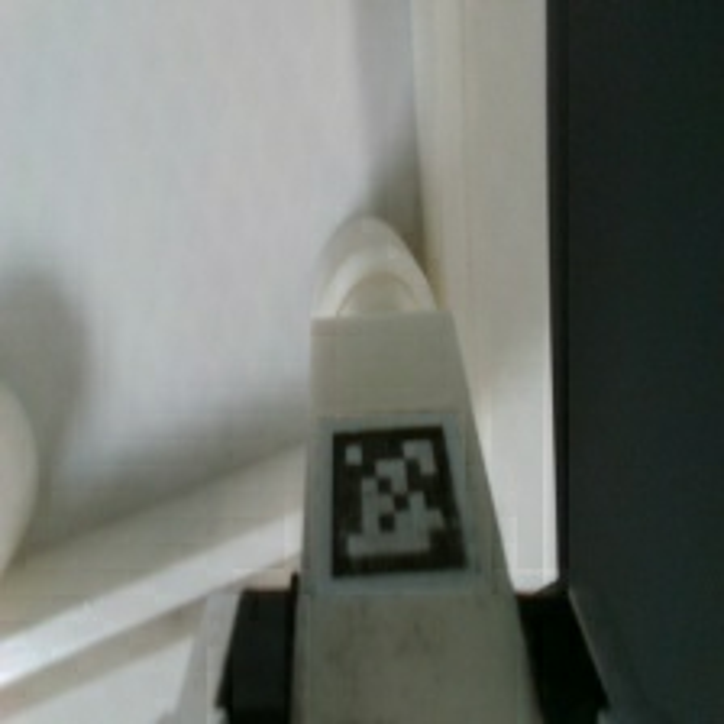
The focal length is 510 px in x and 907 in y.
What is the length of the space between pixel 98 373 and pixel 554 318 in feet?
0.456

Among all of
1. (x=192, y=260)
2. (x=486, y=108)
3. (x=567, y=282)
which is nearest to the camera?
(x=486, y=108)

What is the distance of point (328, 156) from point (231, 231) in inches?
1.18

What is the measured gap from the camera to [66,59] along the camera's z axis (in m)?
0.131

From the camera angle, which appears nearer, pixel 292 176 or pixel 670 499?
pixel 292 176

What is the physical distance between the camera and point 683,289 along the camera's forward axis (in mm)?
171

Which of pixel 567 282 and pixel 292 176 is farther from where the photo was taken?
pixel 567 282

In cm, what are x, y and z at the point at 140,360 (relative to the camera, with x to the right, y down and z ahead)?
(-6.5, 0.1, 14.7)

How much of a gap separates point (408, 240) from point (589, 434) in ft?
0.250

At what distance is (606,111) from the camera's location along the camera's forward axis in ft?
0.514

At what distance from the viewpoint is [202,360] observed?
5.87 inches

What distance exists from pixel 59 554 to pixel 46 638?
2.0 cm

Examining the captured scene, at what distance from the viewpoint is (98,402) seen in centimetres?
14.7

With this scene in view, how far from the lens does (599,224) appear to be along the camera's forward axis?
6.41 inches

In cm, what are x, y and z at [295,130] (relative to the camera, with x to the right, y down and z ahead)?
(-2.0, -3.5, 14.2)

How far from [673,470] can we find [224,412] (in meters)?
0.155

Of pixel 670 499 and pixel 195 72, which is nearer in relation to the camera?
pixel 195 72

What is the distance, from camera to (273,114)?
5.54 inches

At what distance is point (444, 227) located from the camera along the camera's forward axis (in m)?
0.127

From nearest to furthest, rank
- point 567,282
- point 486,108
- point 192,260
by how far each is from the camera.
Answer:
point 486,108
point 192,260
point 567,282

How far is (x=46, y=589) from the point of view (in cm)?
13.9

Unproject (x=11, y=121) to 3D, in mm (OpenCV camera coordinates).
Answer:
(-92, -34, 131)
